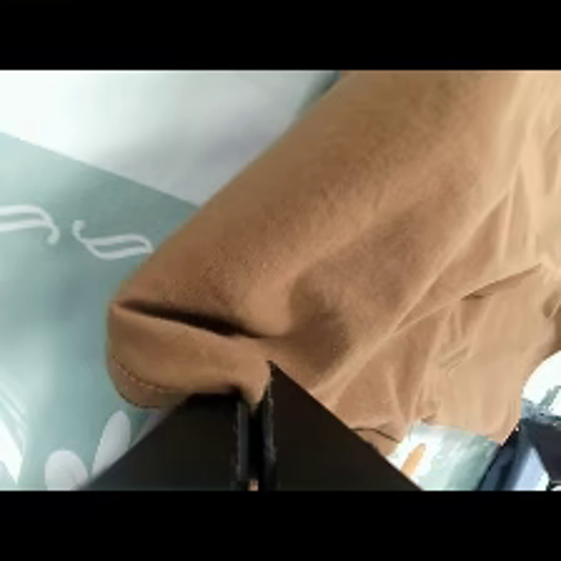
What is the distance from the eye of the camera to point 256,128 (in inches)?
7.87

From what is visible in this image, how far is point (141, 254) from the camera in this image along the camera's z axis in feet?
0.613

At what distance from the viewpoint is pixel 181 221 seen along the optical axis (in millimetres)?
193

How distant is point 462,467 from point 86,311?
1.732 feet

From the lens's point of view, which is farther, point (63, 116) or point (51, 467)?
point (51, 467)

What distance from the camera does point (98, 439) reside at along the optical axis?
0.207m

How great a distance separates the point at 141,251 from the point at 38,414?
0.059 meters

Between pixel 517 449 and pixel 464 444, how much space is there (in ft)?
0.607

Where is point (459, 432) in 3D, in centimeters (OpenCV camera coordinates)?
(18.0, 12.9, 54.5)

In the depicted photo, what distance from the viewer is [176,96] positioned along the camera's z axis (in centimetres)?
17.2

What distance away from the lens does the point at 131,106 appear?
0.163 metres

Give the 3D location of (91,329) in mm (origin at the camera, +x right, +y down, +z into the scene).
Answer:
(-52, 12, 185)

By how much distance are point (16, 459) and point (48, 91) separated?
11.0cm

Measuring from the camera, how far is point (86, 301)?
179 millimetres

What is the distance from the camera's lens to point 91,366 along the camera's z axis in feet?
0.627

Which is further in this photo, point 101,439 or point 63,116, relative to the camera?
point 101,439

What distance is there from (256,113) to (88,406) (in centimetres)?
11.1

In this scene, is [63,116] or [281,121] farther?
[281,121]

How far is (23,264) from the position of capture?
15.9 cm

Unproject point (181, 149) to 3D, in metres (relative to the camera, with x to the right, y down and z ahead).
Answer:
(-0.024, -0.043, 0.181)
